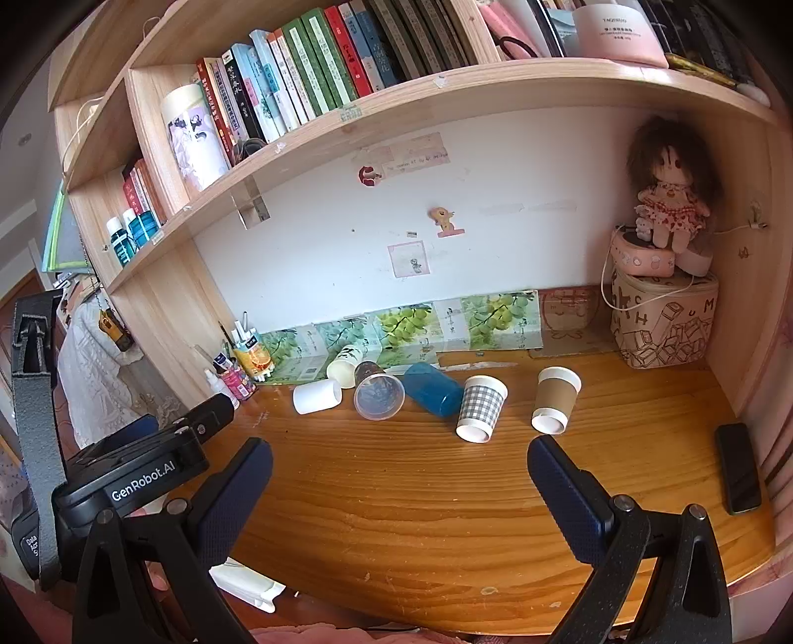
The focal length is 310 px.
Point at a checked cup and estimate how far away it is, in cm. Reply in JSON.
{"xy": [481, 409], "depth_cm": 43.1}
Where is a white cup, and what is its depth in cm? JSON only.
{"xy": [317, 397], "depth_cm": 59.8}
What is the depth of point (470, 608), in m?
0.251
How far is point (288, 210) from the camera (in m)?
0.572
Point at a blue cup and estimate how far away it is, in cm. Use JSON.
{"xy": [431, 394], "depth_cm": 50.1}
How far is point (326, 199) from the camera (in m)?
0.541
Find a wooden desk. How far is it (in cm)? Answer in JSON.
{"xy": [422, 520], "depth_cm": 37.1}
